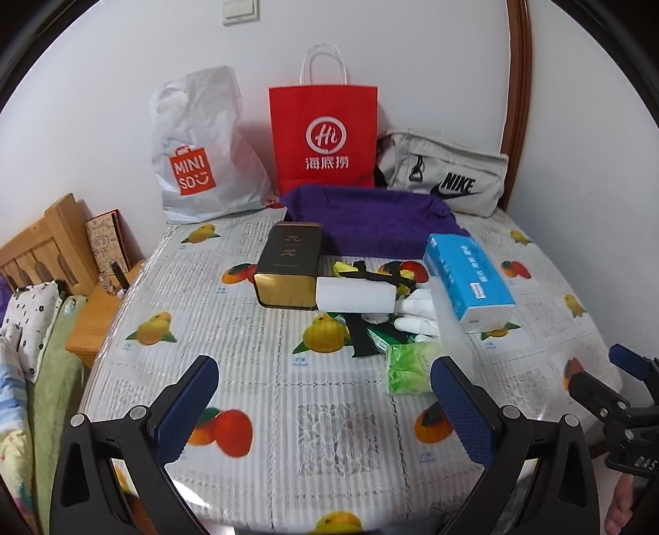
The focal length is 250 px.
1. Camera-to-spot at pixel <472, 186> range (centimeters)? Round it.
53 centimeters.
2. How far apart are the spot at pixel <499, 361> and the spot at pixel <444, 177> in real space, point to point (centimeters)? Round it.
42 centimeters.
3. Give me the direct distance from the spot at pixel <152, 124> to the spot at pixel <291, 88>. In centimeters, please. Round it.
29 centimeters.
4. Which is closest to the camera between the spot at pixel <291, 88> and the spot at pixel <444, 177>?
The spot at pixel <291, 88>.
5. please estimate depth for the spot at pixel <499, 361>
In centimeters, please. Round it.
26 centimeters.
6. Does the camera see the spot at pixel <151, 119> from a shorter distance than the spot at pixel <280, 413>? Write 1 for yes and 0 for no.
0
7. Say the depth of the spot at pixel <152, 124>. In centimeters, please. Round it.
35 centimeters.
